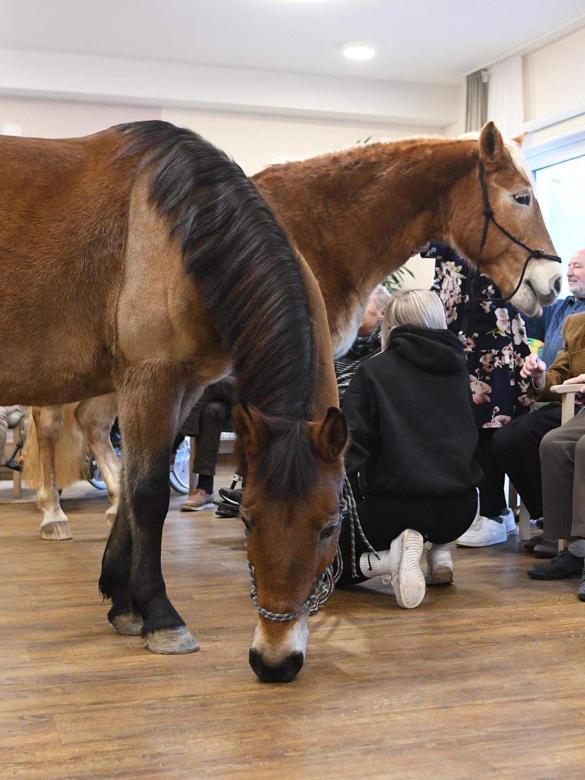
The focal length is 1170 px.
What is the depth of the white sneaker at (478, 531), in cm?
478.7
